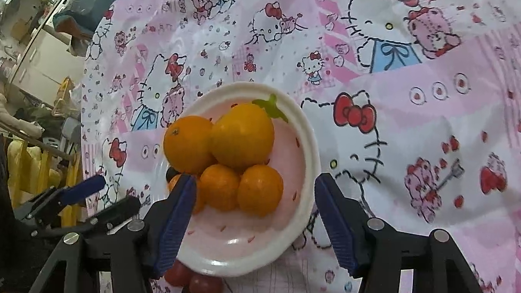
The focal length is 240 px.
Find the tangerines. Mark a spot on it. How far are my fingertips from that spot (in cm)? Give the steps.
Where the fingertips would meet: at (257, 183), depth ~ 12.9 cm
Tangerines: at (260, 189), depth ~ 18.2 cm
Forward = object depth - fingertip depth = 18.2 - 12.9 = 5.3 cm
Right of the fingertips ~ 0.3 cm
Down from the fingertips ~ 2.0 cm
Total distance = sqrt(forward**2 + right**2 + down**2) = sqrt(5.3**2 + 0.3**2 + 2.0**2) = 5.7 cm
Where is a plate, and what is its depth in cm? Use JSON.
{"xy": [305, 189], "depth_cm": 17.9}
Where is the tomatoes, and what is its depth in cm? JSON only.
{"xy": [205, 286], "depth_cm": 18.0}
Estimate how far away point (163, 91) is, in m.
0.33
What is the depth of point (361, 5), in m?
0.23
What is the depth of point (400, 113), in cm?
16.6
